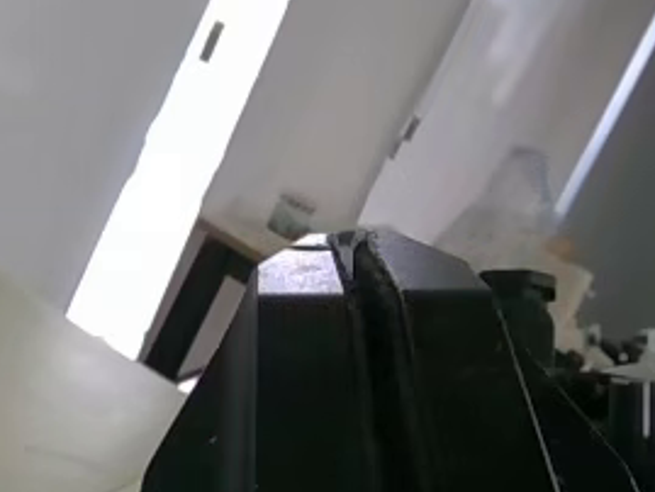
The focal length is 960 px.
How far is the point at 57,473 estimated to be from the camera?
0.587m

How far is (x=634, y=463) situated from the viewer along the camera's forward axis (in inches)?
6.24

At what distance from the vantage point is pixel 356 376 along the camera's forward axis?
0.070 meters

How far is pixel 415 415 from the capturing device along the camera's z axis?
66mm
